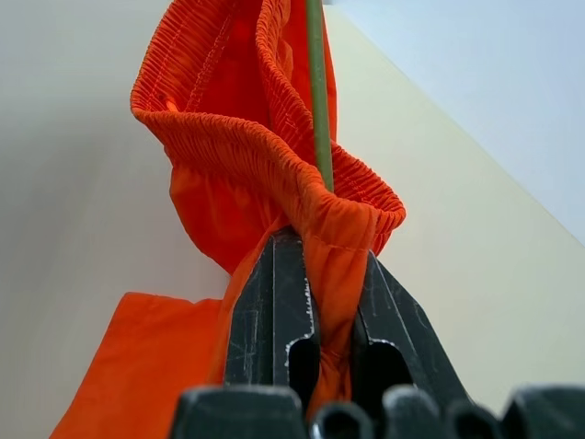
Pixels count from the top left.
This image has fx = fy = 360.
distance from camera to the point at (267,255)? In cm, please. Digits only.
7.3
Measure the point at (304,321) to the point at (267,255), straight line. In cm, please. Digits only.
1.8
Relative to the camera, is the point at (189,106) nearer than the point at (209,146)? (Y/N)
N
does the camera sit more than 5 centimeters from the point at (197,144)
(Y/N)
Y
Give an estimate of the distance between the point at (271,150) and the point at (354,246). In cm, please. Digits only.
3.2
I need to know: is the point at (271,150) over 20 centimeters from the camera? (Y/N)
N
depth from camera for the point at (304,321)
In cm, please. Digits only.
6.0
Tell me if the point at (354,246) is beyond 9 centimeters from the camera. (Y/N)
N
